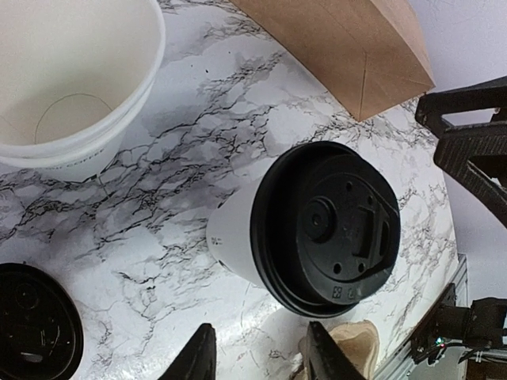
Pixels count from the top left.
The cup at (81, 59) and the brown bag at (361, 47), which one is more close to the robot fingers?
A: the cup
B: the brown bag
A
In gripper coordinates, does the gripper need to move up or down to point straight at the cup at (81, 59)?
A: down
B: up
B
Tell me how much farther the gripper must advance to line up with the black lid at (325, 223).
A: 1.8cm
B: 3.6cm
B
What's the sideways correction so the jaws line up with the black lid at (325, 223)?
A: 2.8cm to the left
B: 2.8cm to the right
B
